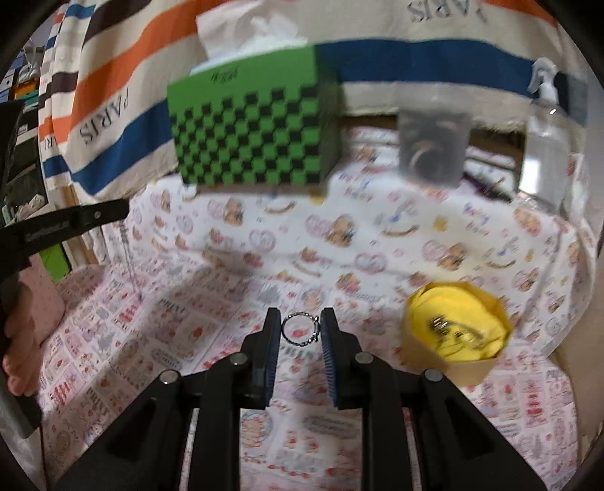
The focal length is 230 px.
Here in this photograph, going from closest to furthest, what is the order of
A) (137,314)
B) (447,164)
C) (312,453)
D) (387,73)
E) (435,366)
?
(312,453) → (435,366) → (447,164) → (387,73) → (137,314)

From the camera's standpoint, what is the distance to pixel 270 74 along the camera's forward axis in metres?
0.153

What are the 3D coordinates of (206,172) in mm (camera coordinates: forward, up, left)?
(231, 92, 105)

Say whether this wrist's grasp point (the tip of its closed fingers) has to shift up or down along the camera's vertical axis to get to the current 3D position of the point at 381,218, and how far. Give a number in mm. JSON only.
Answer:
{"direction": "up", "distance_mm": 73}

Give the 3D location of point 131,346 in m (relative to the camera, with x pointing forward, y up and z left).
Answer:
(0.204, -0.108, 0.200)

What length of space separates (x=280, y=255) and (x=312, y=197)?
0.090 m

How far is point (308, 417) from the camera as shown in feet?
0.506

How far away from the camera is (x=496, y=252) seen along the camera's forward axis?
18.1cm

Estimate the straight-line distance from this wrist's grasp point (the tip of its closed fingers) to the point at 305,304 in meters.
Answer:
0.143

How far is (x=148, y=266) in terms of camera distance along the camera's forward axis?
1.171 ft

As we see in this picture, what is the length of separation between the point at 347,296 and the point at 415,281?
85mm

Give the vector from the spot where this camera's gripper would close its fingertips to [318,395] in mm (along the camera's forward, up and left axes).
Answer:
(43, -84, -14)

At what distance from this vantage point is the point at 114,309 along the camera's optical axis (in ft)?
0.848

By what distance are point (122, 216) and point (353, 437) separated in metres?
0.253

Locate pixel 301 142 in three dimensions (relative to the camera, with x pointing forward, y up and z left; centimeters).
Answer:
(18.6, 9.8, -0.1)

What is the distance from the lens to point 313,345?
222 millimetres

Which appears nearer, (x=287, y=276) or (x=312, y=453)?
(x=312, y=453)

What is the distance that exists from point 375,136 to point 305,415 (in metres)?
0.330

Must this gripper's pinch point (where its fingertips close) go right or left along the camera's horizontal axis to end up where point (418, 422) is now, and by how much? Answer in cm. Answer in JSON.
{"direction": "right", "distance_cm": 3.7}

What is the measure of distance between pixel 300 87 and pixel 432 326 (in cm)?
24.9

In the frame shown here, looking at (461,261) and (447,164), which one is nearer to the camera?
(447,164)

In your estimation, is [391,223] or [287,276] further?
[287,276]

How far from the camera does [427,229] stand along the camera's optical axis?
0.695 feet

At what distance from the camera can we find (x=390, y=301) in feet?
0.865

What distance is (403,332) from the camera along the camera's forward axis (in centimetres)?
20.5

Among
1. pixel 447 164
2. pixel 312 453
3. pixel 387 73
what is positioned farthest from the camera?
pixel 387 73

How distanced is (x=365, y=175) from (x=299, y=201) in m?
0.076
